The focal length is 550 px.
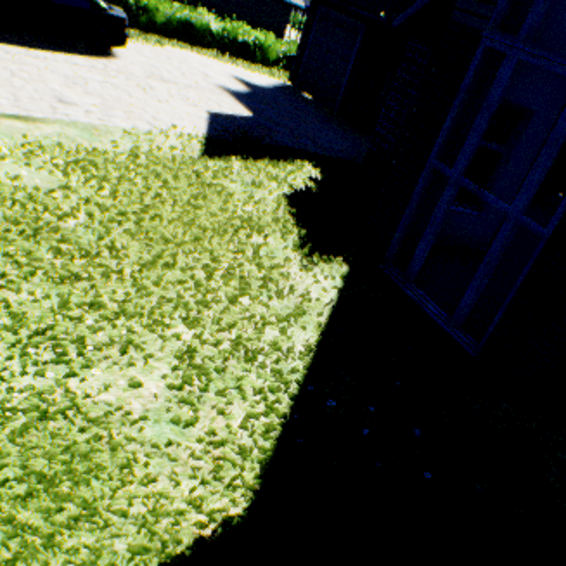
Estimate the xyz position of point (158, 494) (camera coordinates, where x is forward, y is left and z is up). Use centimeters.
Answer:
(468, 109, -187)

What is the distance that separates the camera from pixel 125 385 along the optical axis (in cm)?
586

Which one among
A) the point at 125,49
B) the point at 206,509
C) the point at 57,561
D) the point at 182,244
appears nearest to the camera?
the point at 57,561

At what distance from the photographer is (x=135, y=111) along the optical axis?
1415cm

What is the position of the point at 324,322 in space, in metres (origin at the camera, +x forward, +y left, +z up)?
(7.79, -0.59, -0.62)

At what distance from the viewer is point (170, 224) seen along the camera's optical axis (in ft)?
31.1

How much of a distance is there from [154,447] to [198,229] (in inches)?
195

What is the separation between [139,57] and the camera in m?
19.4

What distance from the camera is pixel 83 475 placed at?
4721 millimetres

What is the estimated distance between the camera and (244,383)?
612 centimetres

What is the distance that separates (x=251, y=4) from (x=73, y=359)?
32.8m

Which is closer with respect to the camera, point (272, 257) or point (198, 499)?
point (198, 499)

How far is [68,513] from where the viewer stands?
4.39m

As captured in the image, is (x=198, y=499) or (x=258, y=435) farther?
(x=258, y=435)

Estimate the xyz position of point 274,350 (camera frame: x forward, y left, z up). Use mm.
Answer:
(6881, 102, -891)

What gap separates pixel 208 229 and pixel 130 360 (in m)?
3.95

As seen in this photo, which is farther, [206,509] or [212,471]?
[212,471]

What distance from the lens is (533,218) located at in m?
17.5

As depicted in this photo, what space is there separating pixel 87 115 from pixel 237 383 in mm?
9150

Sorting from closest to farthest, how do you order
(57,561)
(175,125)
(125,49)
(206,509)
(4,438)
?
(57,561) → (206,509) → (4,438) → (175,125) → (125,49)

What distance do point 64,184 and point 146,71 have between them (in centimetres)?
958

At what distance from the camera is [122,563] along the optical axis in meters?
4.10

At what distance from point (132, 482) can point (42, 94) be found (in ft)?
36.9
